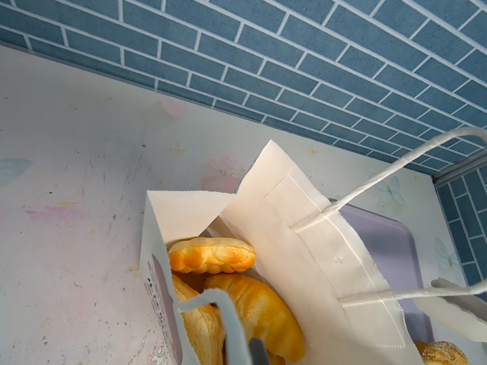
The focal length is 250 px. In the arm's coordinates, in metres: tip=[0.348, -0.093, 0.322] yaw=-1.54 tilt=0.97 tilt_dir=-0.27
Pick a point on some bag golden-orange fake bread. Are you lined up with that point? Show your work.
Bag golden-orange fake bread: at (214, 255)
Where the gripper would land if lowered vertically: (156, 337)
Error right in the picture ~ 0.022 m
Error up in the picture ~ 0.065 m
Picture right, in the arm's axes = (cos(yaw), sin(yaw)) = (cos(-1.54), sin(-1.54)) = (0.031, -1.000)
Picture up, in the arm's axes = (-sin(yaw), cos(yaw)) = (1.000, 0.031)
Move = error right * picture right + error up * picture up = 0.022 * (0.031, -1.000) + 0.065 * (1.000, 0.031) = (0.066, -0.020) m
New position = tip + move = (0.348, -0.093) + (0.066, -0.020) = (0.414, -0.113) m
Distance to move = sqrt(0.066**2 + (-0.020)**2) = 0.069 m
Lined up (within 0.02 m)? 0.069 >= 0.02, so no
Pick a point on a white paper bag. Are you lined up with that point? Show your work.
White paper bag: at (322, 243)
Where the gripper would land if lowered vertically: (156, 337)
Error right in the picture ~ 0.086 m
Error up in the picture ~ 0.062 m
Picture right, in the arm's axes = (cos(yaw), sin(yaw)) = (cos(-1.54), sin(-1.54)) = (0.031, -1.000)
Picture up, in the arm's axes = (-sin(yaw), cos(yaw)) = (1.000, 0.031)
Move = error right * picture right + error up * picture up = 0.086 * (0.031, -1.000) + 0.062 * (1.000, 0.031) = (0.065, -0.084) m
New position = tip + move = (0.348, -0.093) + (0.065, -0.084) = (0.413, -0.177) m
Distance to move = sqrt(0.065**2 + (-0.084)**2) = 0.106 m
Lined up (within 0.02 m)? 0.106 >= 0.02, so no
